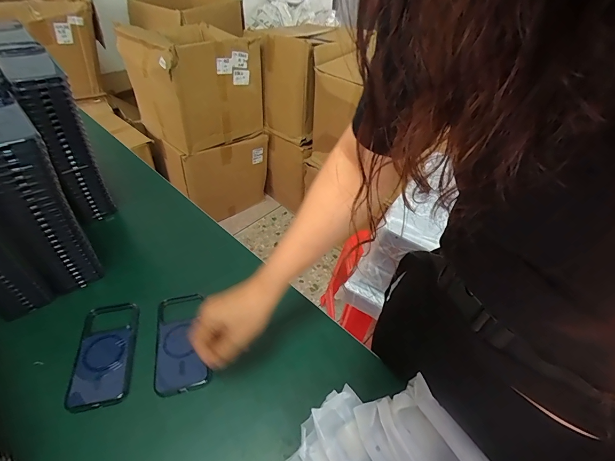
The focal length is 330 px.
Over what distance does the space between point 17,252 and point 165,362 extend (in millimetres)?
259

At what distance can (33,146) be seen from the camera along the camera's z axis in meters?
0.399

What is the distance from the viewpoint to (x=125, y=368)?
0.465 meters

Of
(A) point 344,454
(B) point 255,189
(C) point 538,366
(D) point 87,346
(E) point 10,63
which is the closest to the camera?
(C) point 538,366

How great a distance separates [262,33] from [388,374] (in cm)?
148.1

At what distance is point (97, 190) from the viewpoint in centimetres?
65.3

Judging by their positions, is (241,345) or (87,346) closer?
(241,345)

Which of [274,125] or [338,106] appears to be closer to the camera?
[338,106]

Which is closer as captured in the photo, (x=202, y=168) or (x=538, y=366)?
(x=538, y=366)

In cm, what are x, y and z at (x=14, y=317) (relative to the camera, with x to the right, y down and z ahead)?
(-47.3, 14.0, 52.7)

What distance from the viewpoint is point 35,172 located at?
0.415m

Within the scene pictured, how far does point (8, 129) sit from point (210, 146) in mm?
1187

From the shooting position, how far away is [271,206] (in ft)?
6.247

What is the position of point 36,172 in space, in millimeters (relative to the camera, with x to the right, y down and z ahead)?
(-346, -74, 416)

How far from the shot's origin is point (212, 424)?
0.447 meters

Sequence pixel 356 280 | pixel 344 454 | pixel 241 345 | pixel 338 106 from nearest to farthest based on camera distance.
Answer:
pixel 344 454 < pixel 241 345 < pixel 356 280 < pixel 338 106

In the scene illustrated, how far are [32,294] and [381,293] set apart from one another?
706 millimetres

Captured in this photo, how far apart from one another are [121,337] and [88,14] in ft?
5.346

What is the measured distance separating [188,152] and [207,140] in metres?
0.114

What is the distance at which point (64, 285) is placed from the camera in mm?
538

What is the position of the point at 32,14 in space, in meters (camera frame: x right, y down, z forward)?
(-1.133, -0.892, 1.344)

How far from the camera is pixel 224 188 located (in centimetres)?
168.4

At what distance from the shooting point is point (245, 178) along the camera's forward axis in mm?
1734
